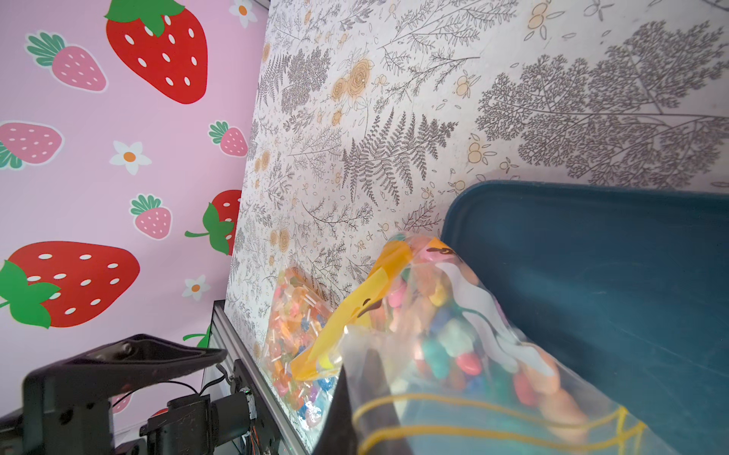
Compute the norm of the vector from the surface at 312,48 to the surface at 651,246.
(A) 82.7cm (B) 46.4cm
B
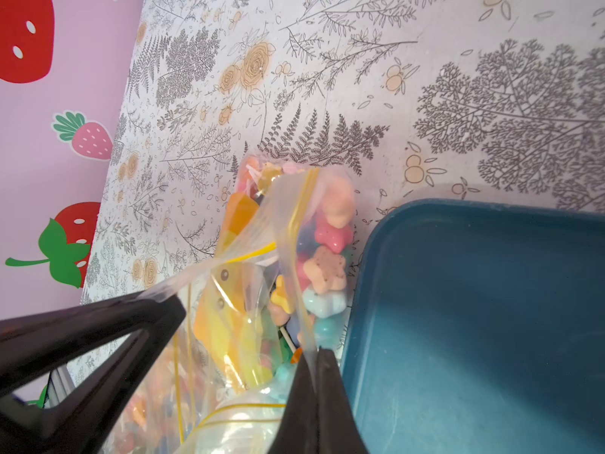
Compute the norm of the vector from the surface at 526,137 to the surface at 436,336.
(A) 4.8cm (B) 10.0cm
B
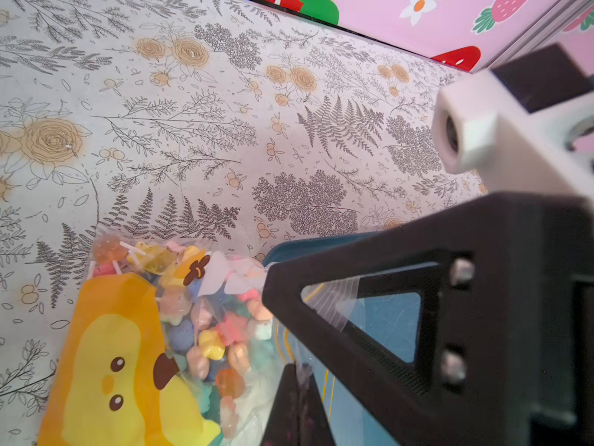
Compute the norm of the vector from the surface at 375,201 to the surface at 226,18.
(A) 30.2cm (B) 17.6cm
A
